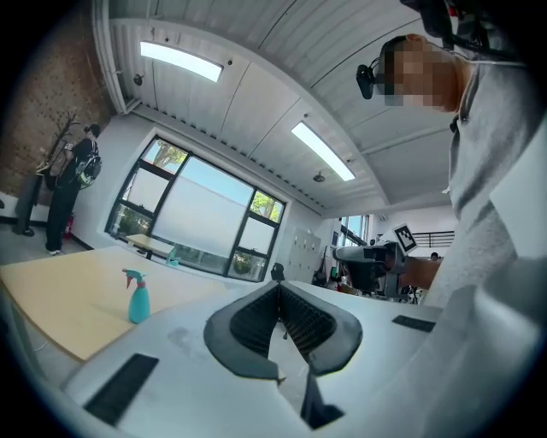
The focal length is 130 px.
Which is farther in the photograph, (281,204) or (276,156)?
(281,204)

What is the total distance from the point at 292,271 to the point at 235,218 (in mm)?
1684

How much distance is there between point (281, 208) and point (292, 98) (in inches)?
98.58

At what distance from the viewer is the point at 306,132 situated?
1.304 m

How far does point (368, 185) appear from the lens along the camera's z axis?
2.207 meters

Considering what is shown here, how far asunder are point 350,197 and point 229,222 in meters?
2.855

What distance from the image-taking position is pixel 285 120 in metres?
1.554

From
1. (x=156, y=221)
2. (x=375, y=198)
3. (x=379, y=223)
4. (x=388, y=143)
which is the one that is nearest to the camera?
(x=388, y=143)

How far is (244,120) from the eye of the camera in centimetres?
169.8

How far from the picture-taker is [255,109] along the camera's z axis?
4.881 ft

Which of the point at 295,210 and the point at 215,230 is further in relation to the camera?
the point at 295,210

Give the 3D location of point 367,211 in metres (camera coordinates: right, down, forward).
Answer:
(2.096, -0.150, 2.605)

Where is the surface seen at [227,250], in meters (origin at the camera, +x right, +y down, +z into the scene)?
(-1.046, 0.690, 2.648)

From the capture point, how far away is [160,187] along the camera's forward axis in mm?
1974

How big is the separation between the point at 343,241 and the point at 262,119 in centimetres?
498.0

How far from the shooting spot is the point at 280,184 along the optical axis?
9.854 feet

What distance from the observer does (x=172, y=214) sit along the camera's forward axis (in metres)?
2.128

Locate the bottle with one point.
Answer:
[138,296]
